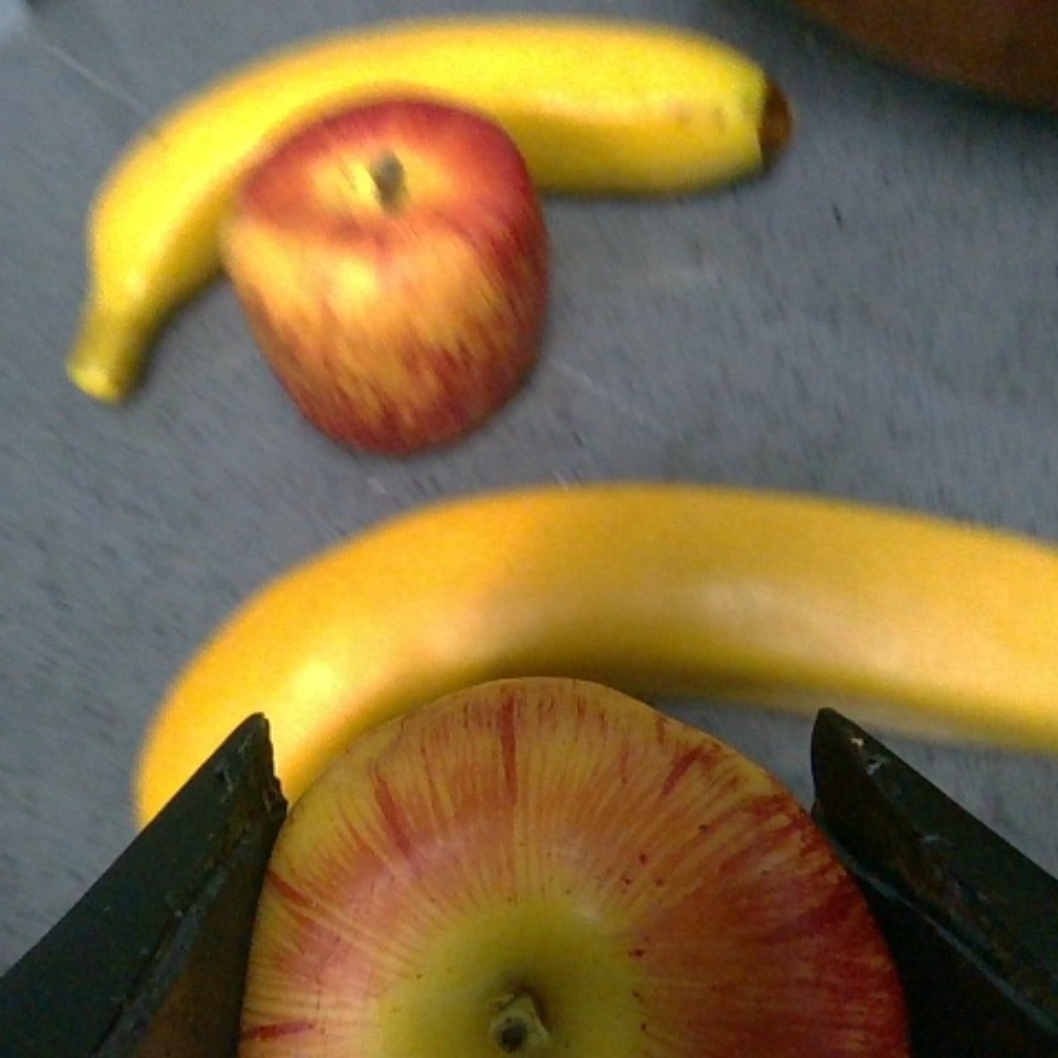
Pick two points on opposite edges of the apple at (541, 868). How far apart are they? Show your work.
True size ≈ 5.2 cm
Opposite edges: (270, 868), (843, 868)
Apparent size = 843 − 270 = 573 px
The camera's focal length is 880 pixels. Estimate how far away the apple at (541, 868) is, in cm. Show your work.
Distance from the camera = focal length × true size / apparent size = 880 × 5.2 / 573 = 8.0 cm
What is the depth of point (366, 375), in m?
0.174
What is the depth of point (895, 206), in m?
0.219
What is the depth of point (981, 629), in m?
0.137
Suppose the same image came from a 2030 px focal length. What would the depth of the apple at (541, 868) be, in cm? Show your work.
Distance from the camera = focal length × true size / apparent size = 2030 × 5.2 / 573 = 18.4 cm
